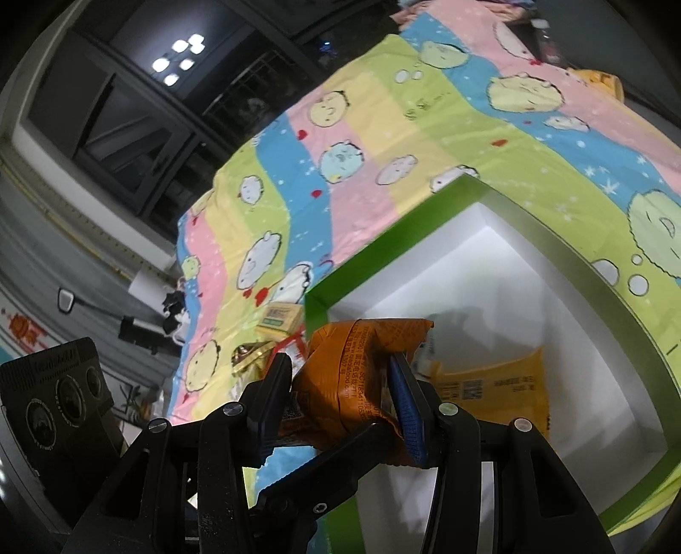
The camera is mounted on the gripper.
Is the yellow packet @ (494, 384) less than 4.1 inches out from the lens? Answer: No.
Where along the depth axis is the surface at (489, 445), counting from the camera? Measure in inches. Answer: Roughly 2.5 inches.
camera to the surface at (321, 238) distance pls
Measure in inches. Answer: Roughly 17.9 inches.
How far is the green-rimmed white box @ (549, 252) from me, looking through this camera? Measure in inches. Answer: Roughly 5.2 inches.
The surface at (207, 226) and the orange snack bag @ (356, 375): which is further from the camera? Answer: The surface at (207, 226).
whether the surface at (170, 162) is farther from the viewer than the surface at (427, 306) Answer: Yes.
